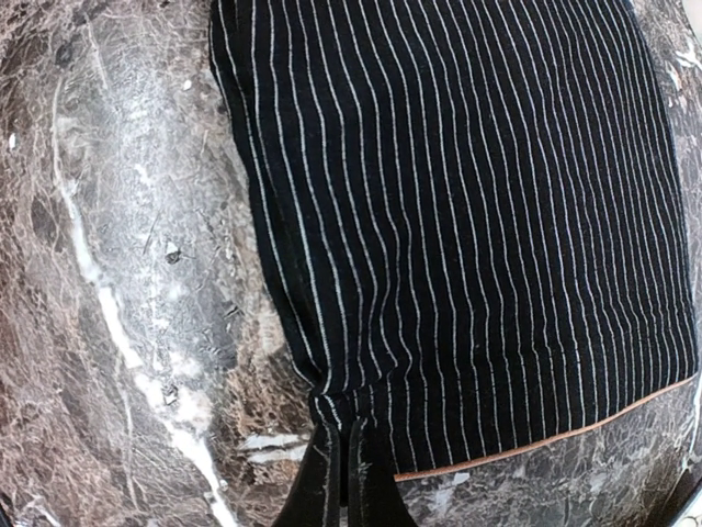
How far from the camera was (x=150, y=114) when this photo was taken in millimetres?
92

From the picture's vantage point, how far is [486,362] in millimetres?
101

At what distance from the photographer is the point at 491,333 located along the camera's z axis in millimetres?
101

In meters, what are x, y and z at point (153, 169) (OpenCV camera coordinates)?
(-0.052, -0.026, 0.093)

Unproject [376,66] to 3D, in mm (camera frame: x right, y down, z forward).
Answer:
(10, -55, 96)

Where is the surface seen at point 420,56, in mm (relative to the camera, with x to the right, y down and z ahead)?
(23, -60, 97)

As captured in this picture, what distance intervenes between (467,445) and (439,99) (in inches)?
4.03

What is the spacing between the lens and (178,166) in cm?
9.4

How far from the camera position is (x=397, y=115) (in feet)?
0.318

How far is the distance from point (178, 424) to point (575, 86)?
0.547 feet

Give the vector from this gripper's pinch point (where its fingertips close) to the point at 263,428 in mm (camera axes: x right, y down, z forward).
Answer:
(-22, -5, 4)

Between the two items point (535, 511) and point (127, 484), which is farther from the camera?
point (535, 511)

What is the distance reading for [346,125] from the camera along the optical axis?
3.76 inches

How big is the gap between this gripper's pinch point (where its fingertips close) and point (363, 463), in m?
0.017

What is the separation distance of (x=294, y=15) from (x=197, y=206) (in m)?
0.063

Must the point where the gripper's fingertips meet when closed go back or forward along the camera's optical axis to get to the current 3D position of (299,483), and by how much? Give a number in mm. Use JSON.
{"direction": "back", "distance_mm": 23}

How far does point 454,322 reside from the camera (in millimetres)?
100

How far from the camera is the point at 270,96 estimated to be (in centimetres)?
9.4

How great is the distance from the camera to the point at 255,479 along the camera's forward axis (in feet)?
0.320

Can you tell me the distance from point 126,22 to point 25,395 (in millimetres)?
124

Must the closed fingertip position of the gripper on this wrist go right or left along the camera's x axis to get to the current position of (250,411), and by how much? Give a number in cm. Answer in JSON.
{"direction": "left", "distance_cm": 2.5}

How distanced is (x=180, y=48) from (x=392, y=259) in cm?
8.8

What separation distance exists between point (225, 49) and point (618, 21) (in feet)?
0.496
